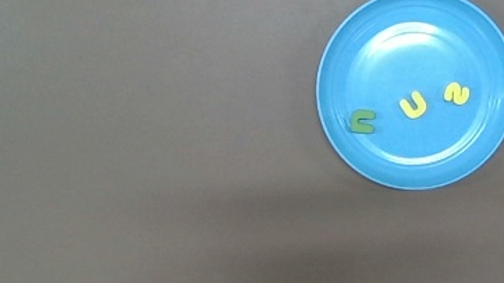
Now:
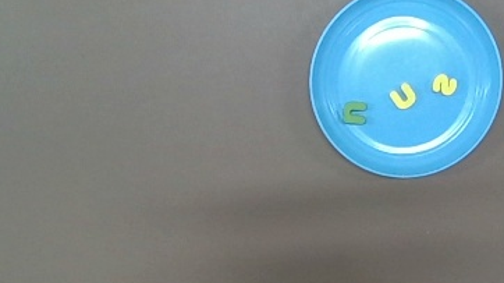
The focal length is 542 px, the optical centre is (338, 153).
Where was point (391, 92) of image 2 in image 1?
[401, 100]
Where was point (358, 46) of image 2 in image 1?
[367, 52]
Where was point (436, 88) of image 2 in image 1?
[448, 97]
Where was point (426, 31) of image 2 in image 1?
[438, 37]
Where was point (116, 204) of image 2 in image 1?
[112, 213]
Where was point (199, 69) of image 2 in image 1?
[201, 73]
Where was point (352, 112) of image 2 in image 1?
[360, 120]
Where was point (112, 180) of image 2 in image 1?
[108, 188]
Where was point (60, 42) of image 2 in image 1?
[56, 44]
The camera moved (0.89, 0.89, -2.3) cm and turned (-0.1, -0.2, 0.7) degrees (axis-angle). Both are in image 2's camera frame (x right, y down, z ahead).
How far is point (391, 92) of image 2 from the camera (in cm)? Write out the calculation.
Same point in image 1: (401, 100)
Lens distortion: small
Corrected for the turn = (401, 100) rotated by (0.1, 0.2, -0.7) degrees = (402, 98)
Disparity in x = 402 - 391 = 11 px
Pixels from centre = 402 - 338 = 64 px
Depth = (focal length * move right - pixels from centre * move ahead) / disparity = (542 * 0.89 - 64 * (-2.3)) / 11 = (482.38 - (-147.2)) / 11 = 629.58 / 11 = 57.2 cm
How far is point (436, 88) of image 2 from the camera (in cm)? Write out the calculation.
Same point in image 1: (448, 97)
Lens distortion: small
Corrected for the turn = (448, 97) rotated by (0.1, 0.2, -0.7) degrees = (449, 95)
Disparity in x = 449 - 436 = 13 px
Pixels from centre = 449 - 338 = 111 px
Depth = (focal length * move right - pixels from centre * move ahead) / disparity = (542 * 0.89 - 111 * (-2.3)) / 13 = (482.38 - (-255.3)) / 13 = 737.68 / 13 = 56.7 cm
